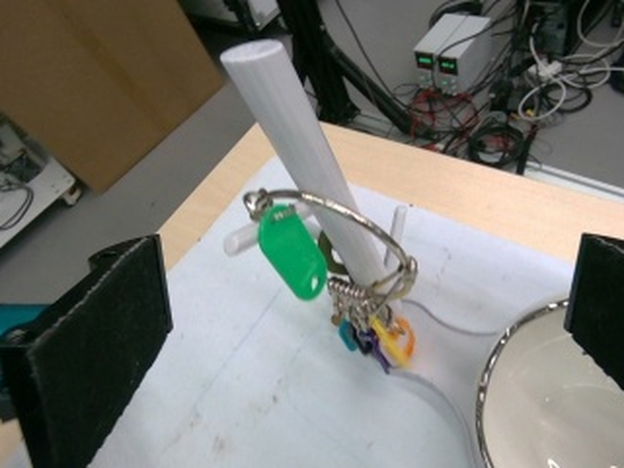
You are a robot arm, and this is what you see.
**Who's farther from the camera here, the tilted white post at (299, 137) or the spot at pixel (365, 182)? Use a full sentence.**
Of the tilted white post at (299, 137) and the spot at pixel (365, 182), the camera is farther from the spot at pixel (365, 182).

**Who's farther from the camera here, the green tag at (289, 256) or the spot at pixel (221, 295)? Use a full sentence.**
Of the green tag at (289, 256) and the spot at pixel (221, 295), the camera is farther from the spot at pixel (221, 295).

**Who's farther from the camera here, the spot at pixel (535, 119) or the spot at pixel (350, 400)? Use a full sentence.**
Of the spot at pixel (535, 119) and the spot at pixel (350, 400), the camera is farther from the spot at pixel (535, 119).

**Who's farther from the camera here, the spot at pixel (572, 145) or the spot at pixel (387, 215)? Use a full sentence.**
Of the spot at pixel (572, 145) and the spot at pixel (387, 215), the camera is farther from the spot at pixel (572, 145).

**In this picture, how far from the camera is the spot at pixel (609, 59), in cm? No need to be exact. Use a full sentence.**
Relative to the camera, the spot at pixel (609, 59) sits at a depth of 126 cm.

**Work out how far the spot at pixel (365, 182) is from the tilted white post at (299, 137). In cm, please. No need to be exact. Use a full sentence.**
The 3D distance between the spot at pixel (365, 182) and the tilted white post at (299, 137) comes to 32 cm.

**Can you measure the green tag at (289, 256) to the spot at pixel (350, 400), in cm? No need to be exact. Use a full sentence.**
The spot at pixel (350, 400) lies at a distance from the green tag at (289, 256) of about 20 cm.

